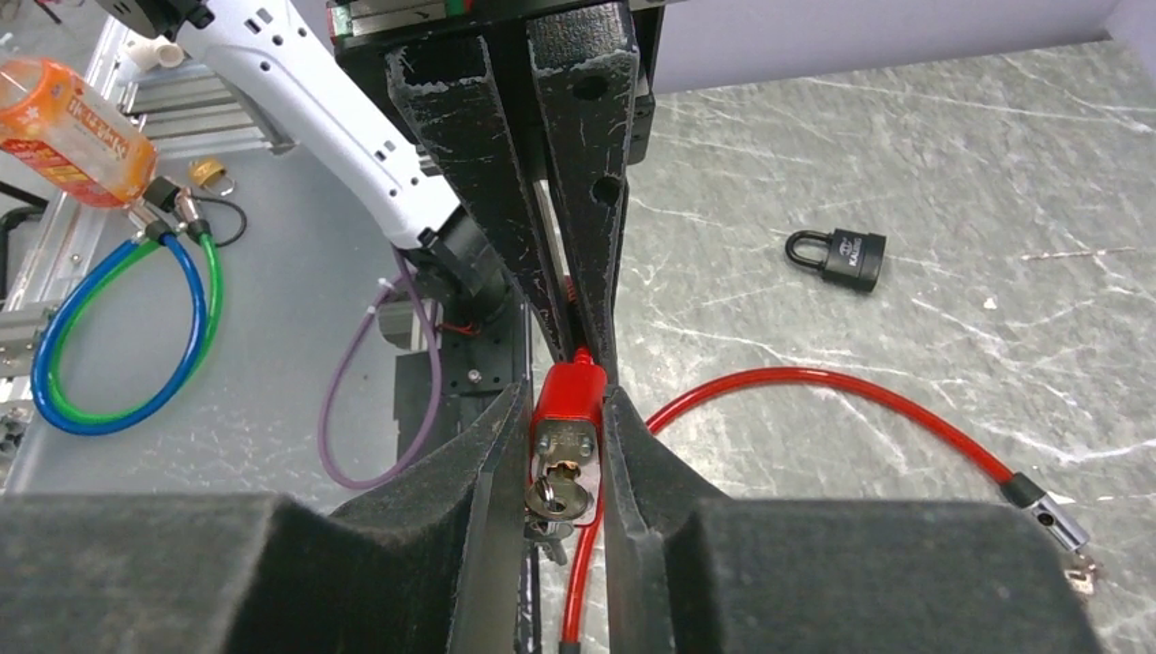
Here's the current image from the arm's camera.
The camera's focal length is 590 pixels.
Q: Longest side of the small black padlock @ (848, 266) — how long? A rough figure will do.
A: Approx. 89 mm
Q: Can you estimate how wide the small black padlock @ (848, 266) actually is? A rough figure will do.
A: Approx. 51 mm
